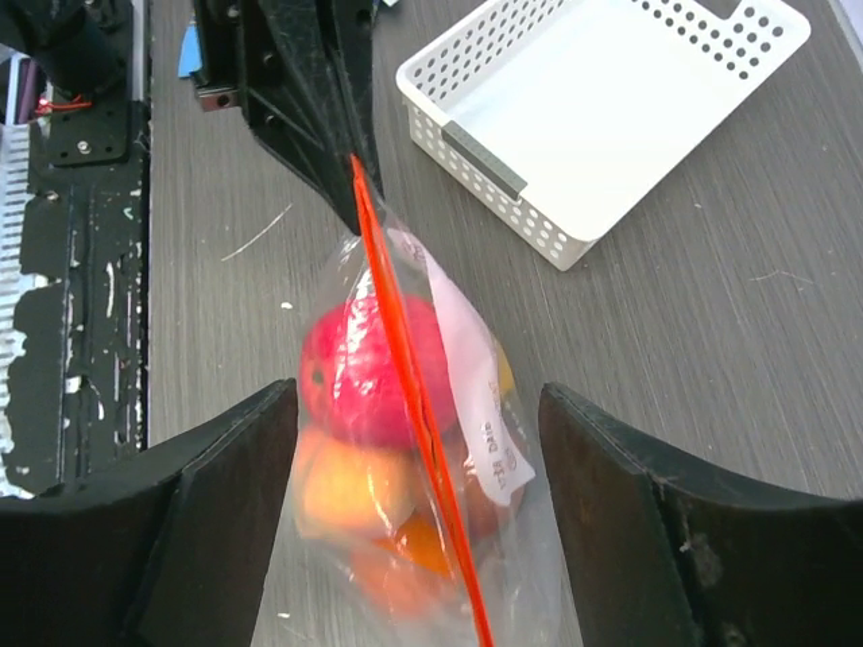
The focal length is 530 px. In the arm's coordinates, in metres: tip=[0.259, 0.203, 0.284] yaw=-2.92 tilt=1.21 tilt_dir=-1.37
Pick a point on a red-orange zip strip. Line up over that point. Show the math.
Red-orange zip strip: pixel (418, 401)
Where the gripper would land: (410, 423)
Offset right in the image ≈ 0.003 m
Offset up in the image ≈ 0.008 m
Image right, in the arm's axes = (cos(yaw), sin(yaw)) = (cos(-2.92), sin(-2.92)) = (-0.976, -0.220)
Image up, in the arm's axes = (-sin(yaw), cos(yaw)) = (0.220, -0.976)
Move = offset right × image right + offset up × image up = 0.003 × (-0.976, -0.220) + 0.008 × (0.220, -0.976) = (-0.001, -0.008) m
New position = tip + move = (0.259, 0.203) + (-0.001, -0.008) = (0.258, 0.195) m
Length of the move = √((-0.001)² + (-0.008)²) = 0.008 m
Lined up before moving (within 0.02 m)? 0.008 < 0.02, so yes
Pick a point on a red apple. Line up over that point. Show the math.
Red apple: pixel (348, 376)
Where the gripper would land: (410, 423)
Offset right in the image ≈ -0.027 m
Offset up in the image ≈ 0.022 m
Image right, in the arm's axes = (cos(yaw), sin(yaw)) = (cos(-2.92), sin(-2.92)) = (-0.976, -0.220)
Image up, in the arm's axes = (-sin(yaw), cos(yaw)) = (0.220, -0.976)
Move = offset right × image right + offset up × image up = -0.027 × (-0.976, -0.220) + 0.022 × (0.220, -0.976) = (0.031, -0.016) m
New position = tip + move = (0.259, 0.203) + (0.031, -0.016) = (0.290, 0.187) m
Length of the move = √(0.031² + (-0.016)²) = 0.035 m
Lined up before moving (within 0.02 m)? 0.035 ≥ 0.02, so no
